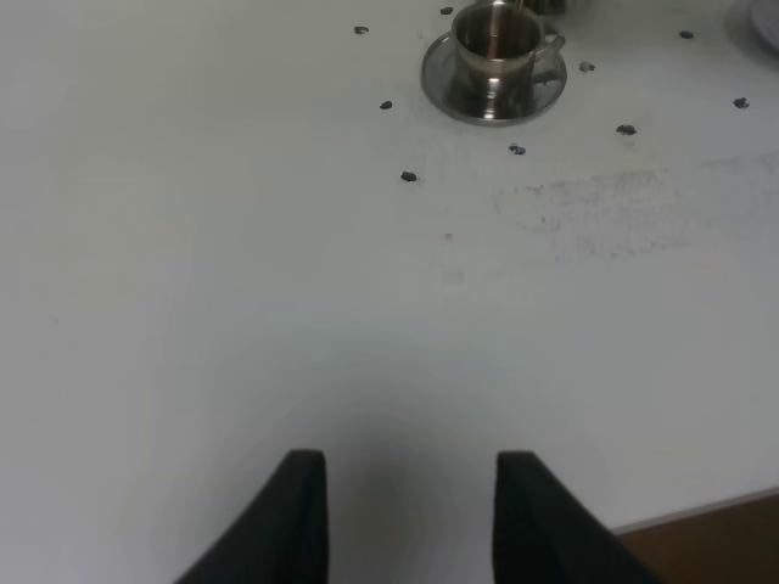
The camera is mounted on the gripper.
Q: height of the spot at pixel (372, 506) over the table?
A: Around 0.0 cm.
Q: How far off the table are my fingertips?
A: Around 20.4 cm.
